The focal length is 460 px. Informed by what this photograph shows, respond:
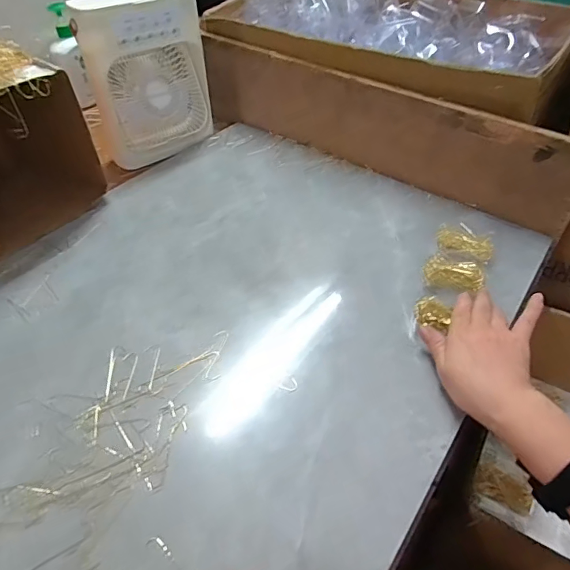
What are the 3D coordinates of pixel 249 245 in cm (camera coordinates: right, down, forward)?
(-4.7, -5.6, 63.1)

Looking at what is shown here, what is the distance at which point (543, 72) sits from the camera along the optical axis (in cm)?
63.1

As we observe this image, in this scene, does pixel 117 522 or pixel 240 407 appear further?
pixel 240 407

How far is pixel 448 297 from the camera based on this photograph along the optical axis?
55.4 centimetres

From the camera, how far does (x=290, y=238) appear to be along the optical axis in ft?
2.100

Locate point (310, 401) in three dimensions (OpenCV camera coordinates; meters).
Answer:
(0.027, 0.117, 0.467)

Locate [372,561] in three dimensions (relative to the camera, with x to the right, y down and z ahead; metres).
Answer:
(0.069, 0.216, 0.365)

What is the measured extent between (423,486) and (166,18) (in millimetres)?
735

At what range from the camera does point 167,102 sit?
806 millimetres

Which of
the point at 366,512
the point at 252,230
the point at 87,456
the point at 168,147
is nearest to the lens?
the point at 366,512

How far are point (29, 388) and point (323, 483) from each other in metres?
0.310

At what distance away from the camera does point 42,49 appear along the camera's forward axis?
0.952 m

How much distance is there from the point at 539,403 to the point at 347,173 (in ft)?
1.636

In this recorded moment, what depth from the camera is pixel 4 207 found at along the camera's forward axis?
747 mm

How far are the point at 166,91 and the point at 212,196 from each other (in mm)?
235

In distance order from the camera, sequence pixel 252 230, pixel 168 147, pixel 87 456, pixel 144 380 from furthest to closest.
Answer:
1. pixel 168 147
2. pixel 252 230
3. pixel 144 380
4. pixel 87 456

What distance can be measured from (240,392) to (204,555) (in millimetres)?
147

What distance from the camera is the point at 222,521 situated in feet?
1.278

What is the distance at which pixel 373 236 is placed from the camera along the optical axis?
65.1cm

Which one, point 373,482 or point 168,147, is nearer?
point 373,482

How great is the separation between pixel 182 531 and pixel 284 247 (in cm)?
35.8

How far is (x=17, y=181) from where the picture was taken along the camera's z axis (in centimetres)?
73.2
